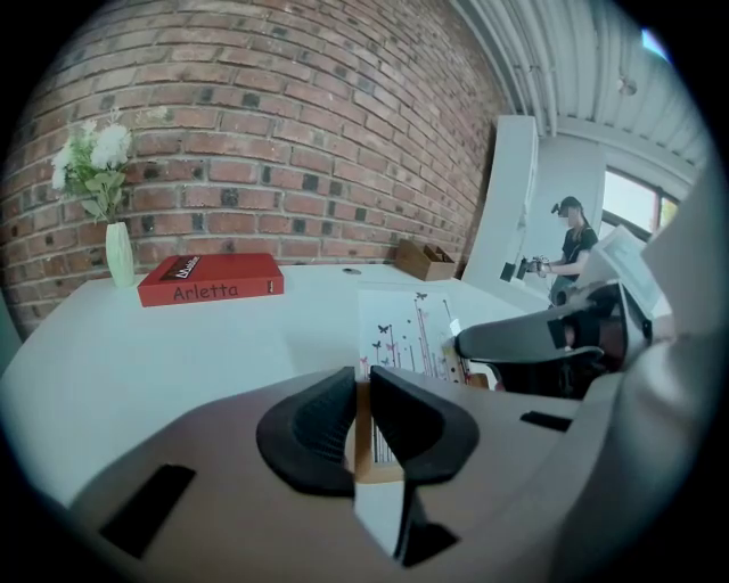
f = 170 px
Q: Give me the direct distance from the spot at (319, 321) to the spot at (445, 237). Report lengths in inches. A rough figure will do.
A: Estimated: 35in.
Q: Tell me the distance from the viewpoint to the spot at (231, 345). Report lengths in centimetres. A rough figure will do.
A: Roughly 17cm.
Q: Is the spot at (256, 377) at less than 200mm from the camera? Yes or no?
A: Yes.
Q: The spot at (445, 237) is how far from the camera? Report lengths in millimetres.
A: 881mm from the camera.
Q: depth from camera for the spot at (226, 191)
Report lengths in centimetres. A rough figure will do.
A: The spot at (226, 191) sits about 29cm away.
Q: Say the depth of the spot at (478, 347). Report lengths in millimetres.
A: Depth: 100mm.
